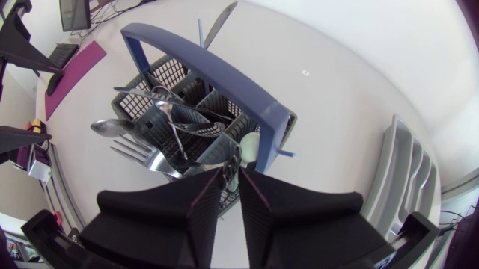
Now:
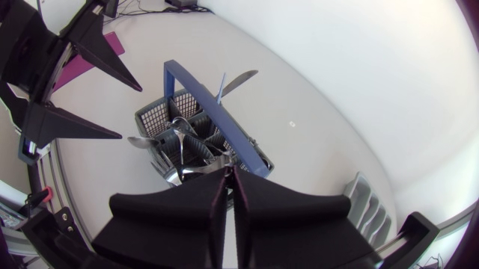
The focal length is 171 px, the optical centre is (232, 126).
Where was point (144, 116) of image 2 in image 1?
[124, 104]
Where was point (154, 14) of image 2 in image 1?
[131, 10]
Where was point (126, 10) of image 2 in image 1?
[103, 17]
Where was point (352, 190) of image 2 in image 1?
[393, 137]
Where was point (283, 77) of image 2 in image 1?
[282, 28]
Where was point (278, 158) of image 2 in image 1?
[299, 112]
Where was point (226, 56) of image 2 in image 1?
[213, 22]
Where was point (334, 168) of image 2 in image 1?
[366, 115]
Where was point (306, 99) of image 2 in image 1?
[314, 44]
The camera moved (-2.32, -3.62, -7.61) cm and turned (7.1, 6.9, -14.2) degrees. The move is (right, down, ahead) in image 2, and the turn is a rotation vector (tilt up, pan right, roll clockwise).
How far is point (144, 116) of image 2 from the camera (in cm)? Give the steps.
In image 1: (124, 104)
Lens distortion: too large to triangulate
Depth by eye ~ 29.6 cm
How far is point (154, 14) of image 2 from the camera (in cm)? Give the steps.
In image 1: (131, 10)
Lens distortion: too large to triangulate
Depth by eye ~ 72.3 cm
